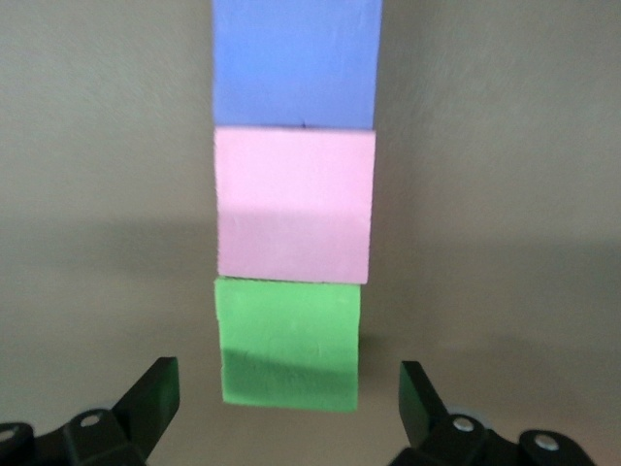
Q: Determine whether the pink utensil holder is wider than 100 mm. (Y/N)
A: The camera can't see the pink utensil holder from here.
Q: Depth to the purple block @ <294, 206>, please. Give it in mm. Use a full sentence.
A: The image puts the purple block @ <294, 206> at a depth of 142 mm.
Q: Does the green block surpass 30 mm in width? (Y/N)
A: Y
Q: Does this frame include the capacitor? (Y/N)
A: N
